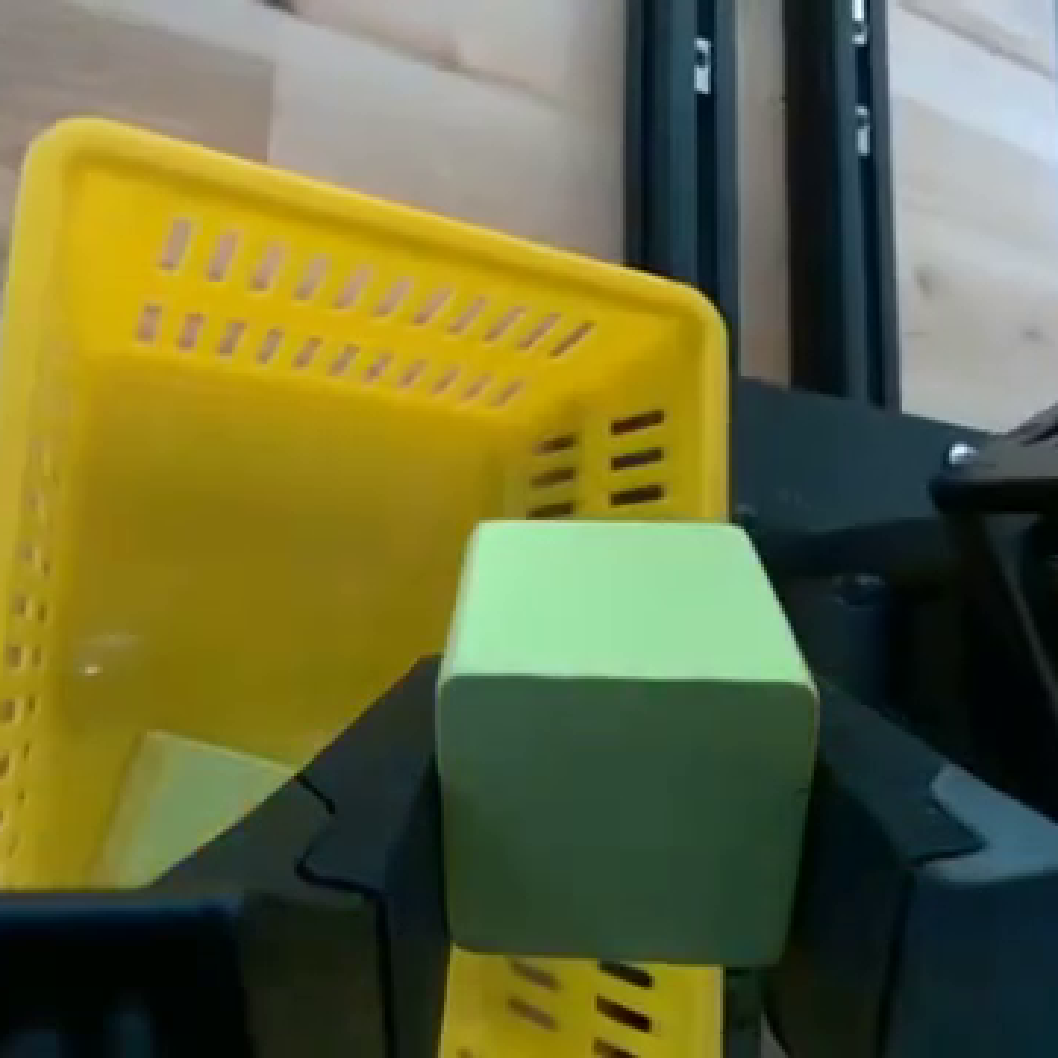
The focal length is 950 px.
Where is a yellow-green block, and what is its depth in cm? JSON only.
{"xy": [624, 777], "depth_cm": 7.8}
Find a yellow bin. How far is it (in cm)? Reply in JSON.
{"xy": [127, 530], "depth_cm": 17.2}
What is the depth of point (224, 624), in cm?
17.9
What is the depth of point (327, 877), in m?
0.060
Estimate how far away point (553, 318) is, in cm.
16.9
